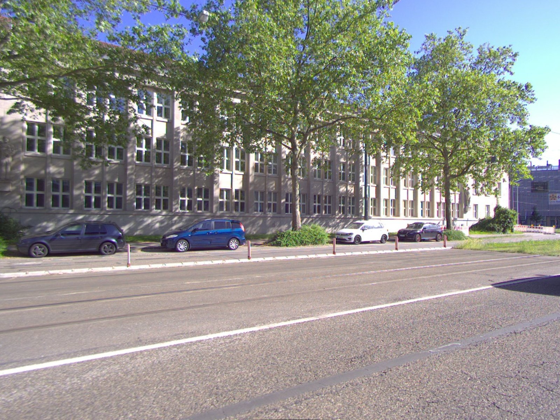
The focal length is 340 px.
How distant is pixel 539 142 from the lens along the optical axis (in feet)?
93.7

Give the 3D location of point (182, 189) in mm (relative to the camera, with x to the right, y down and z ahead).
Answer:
(-9083, -1830, 32658)

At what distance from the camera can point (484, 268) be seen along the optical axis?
1042 cm

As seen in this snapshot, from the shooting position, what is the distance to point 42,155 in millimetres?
23585

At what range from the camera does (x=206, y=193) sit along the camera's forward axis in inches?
1389

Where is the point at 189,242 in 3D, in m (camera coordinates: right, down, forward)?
(-4.57, 1.59, 17.63)

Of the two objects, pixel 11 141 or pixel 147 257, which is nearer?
pixel 147 257

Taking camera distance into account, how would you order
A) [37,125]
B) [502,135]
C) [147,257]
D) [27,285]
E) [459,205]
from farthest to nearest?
[459,205] > [502,135] > [37,125] > [147,257] > [27,285]

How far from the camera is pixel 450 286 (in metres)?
7.81

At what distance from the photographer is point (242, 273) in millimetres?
9805

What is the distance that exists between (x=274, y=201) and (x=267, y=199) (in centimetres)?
64

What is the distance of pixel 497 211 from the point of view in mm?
44203

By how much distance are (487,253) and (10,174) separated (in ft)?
90.8

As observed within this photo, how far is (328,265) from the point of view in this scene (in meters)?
11.4

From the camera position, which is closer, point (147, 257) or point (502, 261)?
point (502, 261)

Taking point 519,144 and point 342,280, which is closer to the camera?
point 342,280

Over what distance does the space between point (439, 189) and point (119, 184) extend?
1260 inches

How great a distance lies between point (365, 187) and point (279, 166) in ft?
37.9

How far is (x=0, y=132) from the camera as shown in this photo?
22.3 m

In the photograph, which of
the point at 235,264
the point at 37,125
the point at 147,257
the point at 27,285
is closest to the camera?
the point at 27,285

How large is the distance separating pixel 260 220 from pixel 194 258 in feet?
56.2

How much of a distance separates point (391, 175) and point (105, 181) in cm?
2751

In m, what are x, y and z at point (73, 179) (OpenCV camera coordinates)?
(-14.12, -2.00, 24.18)
